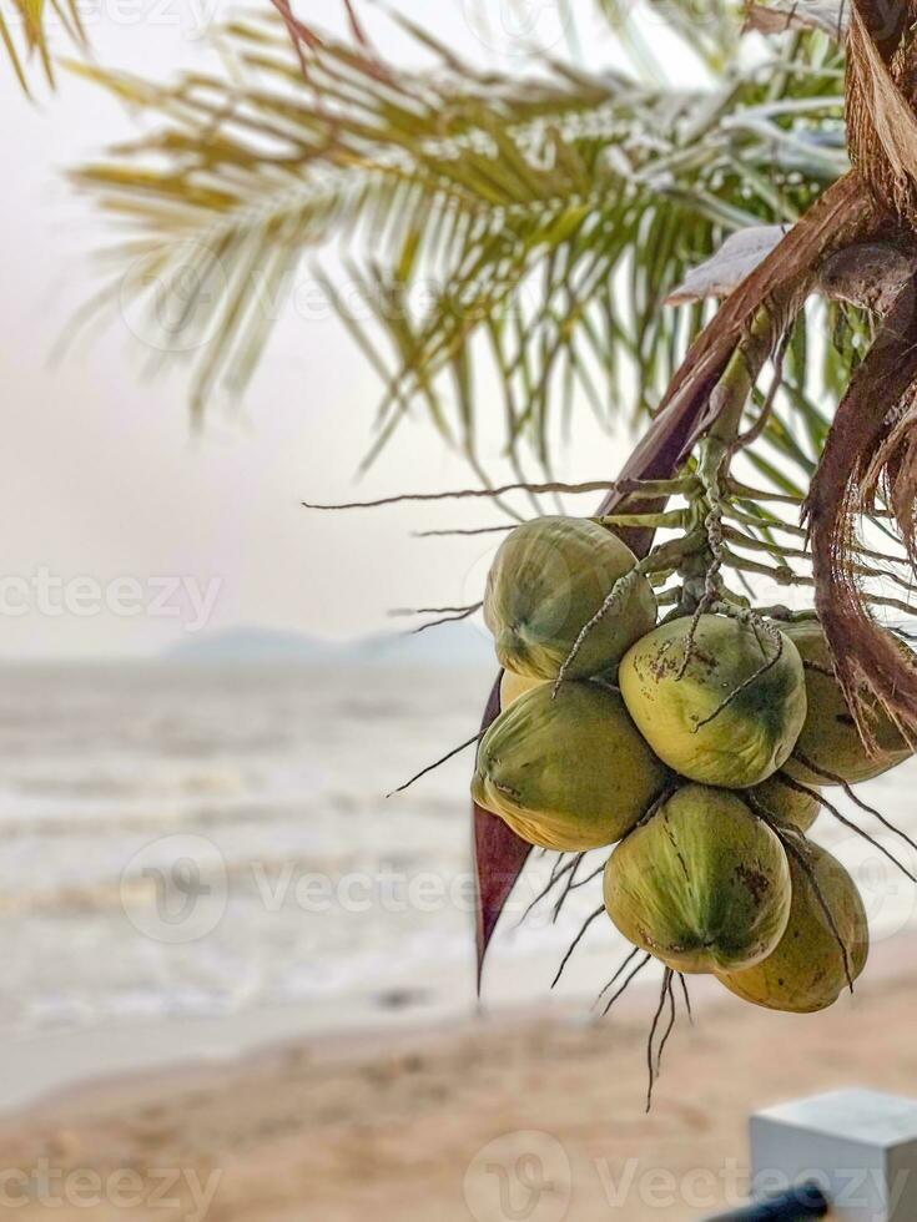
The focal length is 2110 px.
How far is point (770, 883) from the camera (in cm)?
215.6
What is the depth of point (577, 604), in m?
2.178
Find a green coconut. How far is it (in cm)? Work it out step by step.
Position in the image: (567, 767)
Endpoints: (479, 757), (666, 779)
Apparent span = sqrt((666 - 479)^2 + (779 - 757)^2) = 188 px
Physical span: about 19.3 cm
Depth = focal length * physical span / apparent span = 2110 * 19.3 / 188 = 216.6 cm
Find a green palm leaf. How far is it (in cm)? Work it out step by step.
Position in the image: (459, 216)
Endpoints: (122, 228), (840, 172)
Apparent span = sqrt((840 - 122)^2 + (228 - 172)^2) = 720 px
Physical span: about 138.4 cm
Depth = focal length * physical span / apparent span = 2110 * 138.4 / 720 = 405.6 cm
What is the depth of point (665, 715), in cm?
213.9
